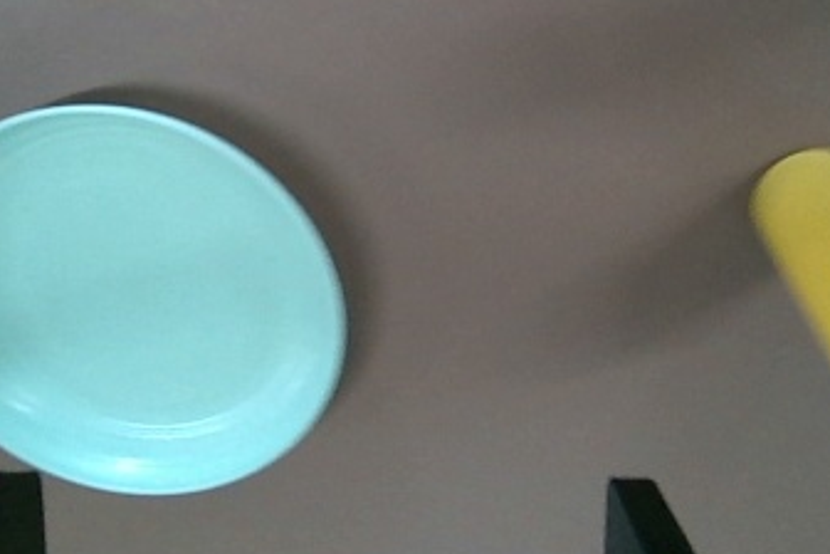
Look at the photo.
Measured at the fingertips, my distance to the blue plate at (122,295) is 299 millimeters.
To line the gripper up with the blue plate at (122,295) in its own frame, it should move 114 millimeters left and 39 millimeters down.
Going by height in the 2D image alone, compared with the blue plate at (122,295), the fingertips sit lower.
